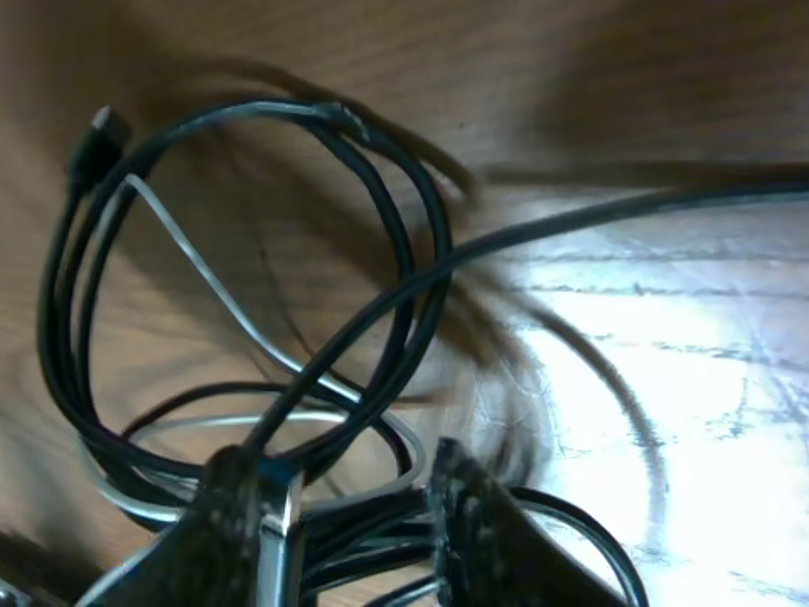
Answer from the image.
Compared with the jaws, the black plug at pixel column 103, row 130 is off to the left.
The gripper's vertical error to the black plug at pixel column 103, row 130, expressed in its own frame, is 4.5 centimetres up.
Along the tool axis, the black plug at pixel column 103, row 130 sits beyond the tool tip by 13.3 centimetres.
